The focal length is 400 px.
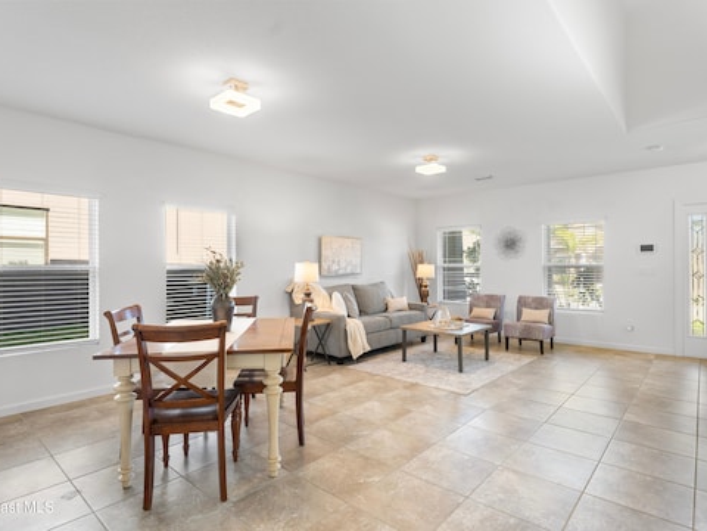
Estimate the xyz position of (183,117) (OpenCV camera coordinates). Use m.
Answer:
(-1.51, -1.31, 3.58)

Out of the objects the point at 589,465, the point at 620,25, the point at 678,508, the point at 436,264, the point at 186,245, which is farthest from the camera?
the point at 436,264

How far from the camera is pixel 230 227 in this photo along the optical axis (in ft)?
16.3

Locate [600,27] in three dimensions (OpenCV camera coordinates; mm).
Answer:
(1846, -1778, 2993)

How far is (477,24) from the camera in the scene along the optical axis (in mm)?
2184

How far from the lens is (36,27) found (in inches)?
87.7

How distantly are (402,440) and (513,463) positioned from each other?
2.41 feet

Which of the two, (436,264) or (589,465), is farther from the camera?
(436,264)

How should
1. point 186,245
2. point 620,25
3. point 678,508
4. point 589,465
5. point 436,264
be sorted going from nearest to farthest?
1. point 678,508
2. point 589,465
3. point 620,25
4. point 186,245
5. point 436,264

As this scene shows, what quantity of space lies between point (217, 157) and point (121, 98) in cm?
164

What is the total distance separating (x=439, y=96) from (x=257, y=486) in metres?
2.96

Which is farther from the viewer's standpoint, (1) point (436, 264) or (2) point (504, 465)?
(1) point (436, 264)

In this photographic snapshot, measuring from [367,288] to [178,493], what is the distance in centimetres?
434

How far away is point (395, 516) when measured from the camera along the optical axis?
78.2 inches

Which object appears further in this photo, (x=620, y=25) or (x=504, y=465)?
(x=620, y=25)

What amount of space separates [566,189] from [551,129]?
274cm

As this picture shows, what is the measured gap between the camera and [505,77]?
9.17 feet

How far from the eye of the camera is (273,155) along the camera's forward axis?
4.79 m

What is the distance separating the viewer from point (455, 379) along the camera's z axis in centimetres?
427

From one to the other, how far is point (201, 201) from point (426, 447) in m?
3.53

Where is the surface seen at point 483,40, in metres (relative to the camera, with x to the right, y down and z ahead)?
(0.76, -1.31, 2.33)

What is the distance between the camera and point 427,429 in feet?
9.92

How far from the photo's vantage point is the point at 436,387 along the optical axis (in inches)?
159
